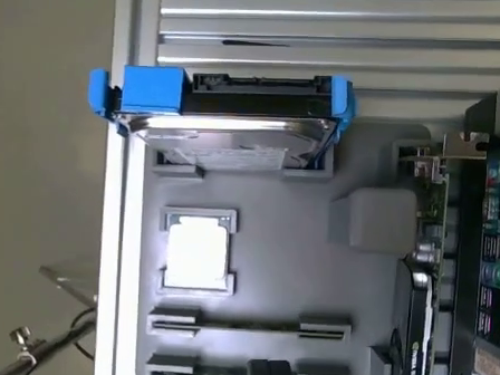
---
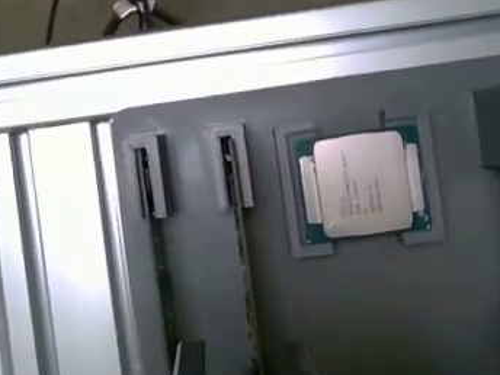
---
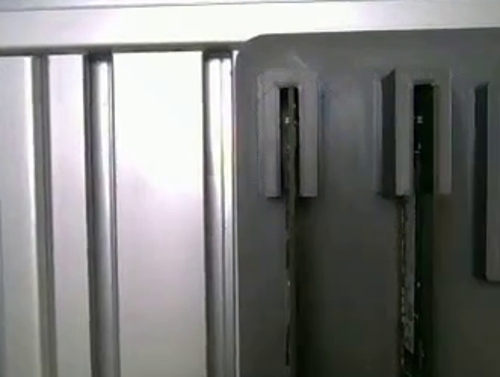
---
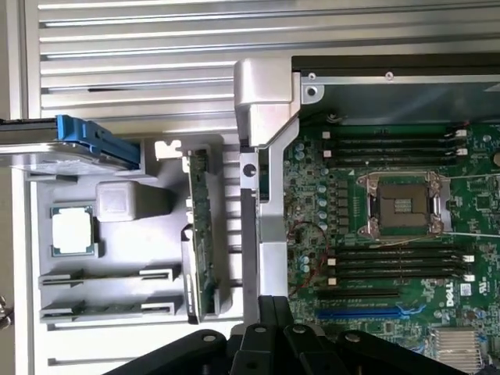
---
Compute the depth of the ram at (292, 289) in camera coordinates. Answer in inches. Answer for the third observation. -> about 7.0 inches
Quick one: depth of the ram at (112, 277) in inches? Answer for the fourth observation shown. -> about 13.4 inches
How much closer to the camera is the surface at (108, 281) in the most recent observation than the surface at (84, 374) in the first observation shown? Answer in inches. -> 33.1 inches
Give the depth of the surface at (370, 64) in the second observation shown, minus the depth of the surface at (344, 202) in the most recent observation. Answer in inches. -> -3.2 inches
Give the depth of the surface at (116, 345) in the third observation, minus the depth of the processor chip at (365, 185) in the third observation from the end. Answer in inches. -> -1.5 inches
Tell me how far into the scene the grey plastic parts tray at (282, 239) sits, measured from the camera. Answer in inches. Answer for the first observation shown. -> about 12.9 inches
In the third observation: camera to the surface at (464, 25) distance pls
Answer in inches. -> about 7.4 inches
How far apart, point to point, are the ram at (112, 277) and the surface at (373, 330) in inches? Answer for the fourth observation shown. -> about 11.7 inches
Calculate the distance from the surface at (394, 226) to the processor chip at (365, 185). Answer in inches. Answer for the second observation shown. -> about 0.8 inches
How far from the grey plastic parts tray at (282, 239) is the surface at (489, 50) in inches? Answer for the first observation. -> about 8.3 inches
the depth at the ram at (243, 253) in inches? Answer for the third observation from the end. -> about 9.9 inches
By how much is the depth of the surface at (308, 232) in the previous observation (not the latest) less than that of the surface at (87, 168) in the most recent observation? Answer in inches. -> 4.1 inches
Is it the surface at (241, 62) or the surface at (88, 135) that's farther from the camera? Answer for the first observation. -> the surface at (88, 135)
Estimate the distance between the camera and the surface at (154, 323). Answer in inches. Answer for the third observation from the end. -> about 10.0 inches
